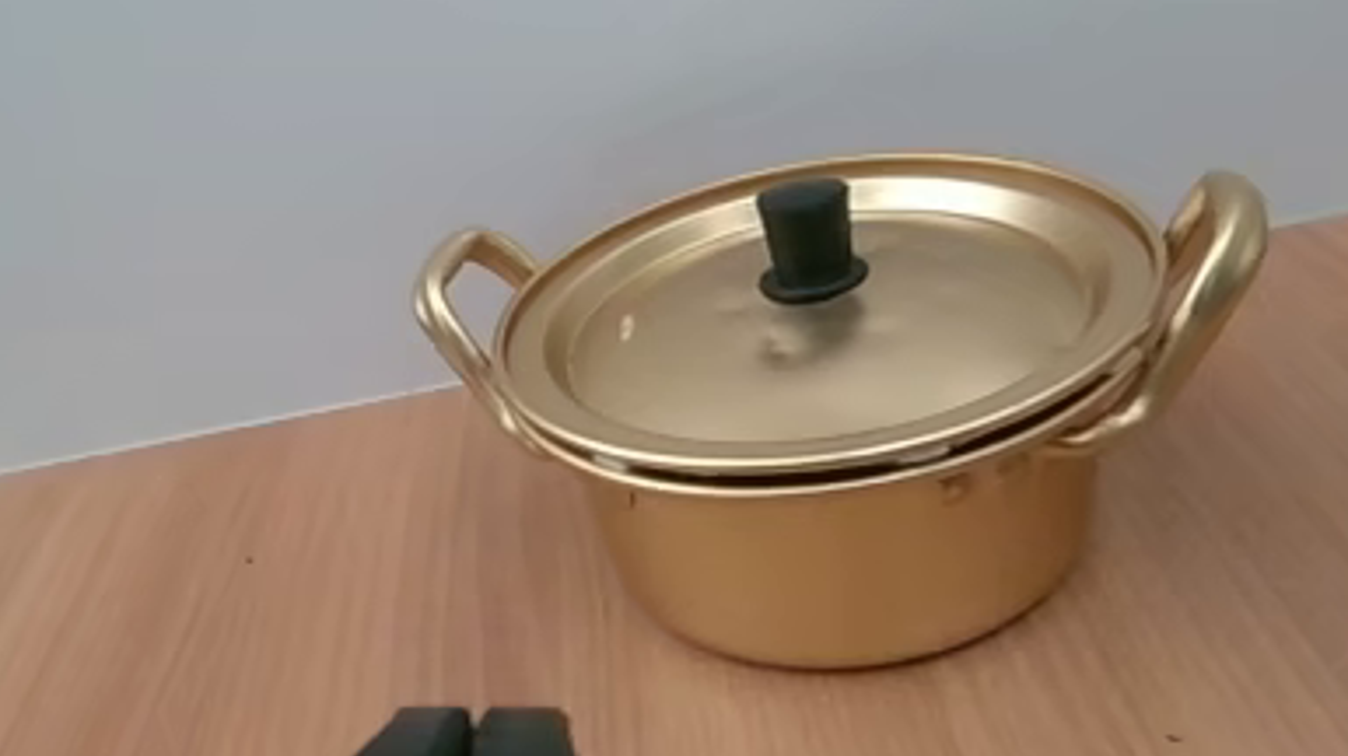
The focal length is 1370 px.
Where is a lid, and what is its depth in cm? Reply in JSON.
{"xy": [849, 313], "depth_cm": 32.5}
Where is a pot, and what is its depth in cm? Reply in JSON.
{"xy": [831, 390], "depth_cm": 30.2}
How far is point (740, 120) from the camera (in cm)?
46.1
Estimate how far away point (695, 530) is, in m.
0.305
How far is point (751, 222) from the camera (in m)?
0.395
